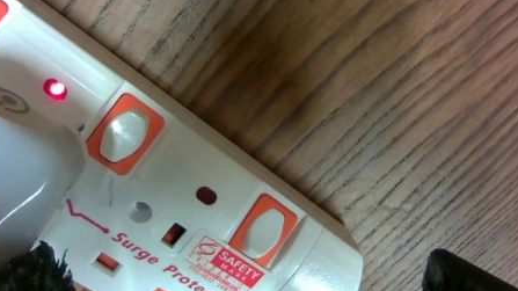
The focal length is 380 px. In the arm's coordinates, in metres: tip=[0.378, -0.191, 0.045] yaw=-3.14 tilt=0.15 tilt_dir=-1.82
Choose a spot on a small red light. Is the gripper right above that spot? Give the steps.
Small red light: pixel (57, 91)
Going straight down, the gripper lands at: (240, 214)
Offset right in the picture ≈ -0.054 m
Offset up in the picture ≈ 0.039 m
Picture right, in the arm's axes = (cos(yaw), sin(yaw)) = (cos(-3.14), sin(-3.14)) = (-1.000, -0.002)
Picture up, in the arm's axes = (-sin(yaw), cos(yaw)) = (0.002, -1.000)
Move = offset right × picture right + offset up × picture up = -0.054 × (-1.000, -0.002) + 0.039 × (0.002, -1.000) = (0.054, -0.039) m
Goal = tip + move = (0.378, -0.191) + (0.054, -0.039) = (0.432, -0.230) m
Length of the move = √(0.054² + (-0.039)²) = 0.067 m
Lined up (within 0.02 m)? 0.067 ≥ 0.02, so no
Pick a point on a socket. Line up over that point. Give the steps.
Socket: pixel (259, 201)
Going straight down, the gripper lands at: (240, 214)
Offset right in the picture ≈ 0.006 m
Offset up in the picture ≈ 0.003 m
Picture right, in the arm's axes = (cos(yaw), sin(yaw)) = (cos(-3.14), sin(-3.14)) = (-1.000, -0.002)
Picture up, in the arm's axes = (-sin(yaw), cos(yaw)) = (0.002, -1.000)
Move = offset right × picture right + offset up × picture up = 0.006 × (-1.000, -0.002) + 0.003 × (0.002, -1.000) = (-0.006, -0.003) m
Goal = tip + move = (0.378, -0.191) + (-0.006, -0.003) = (0.372, -0.194) m
Length of the move = √((-0.006)² + (-0.003)²) = 0.007 m
Lined up before the move (within 0.02 m)? 0.007 < 0.02, so yes
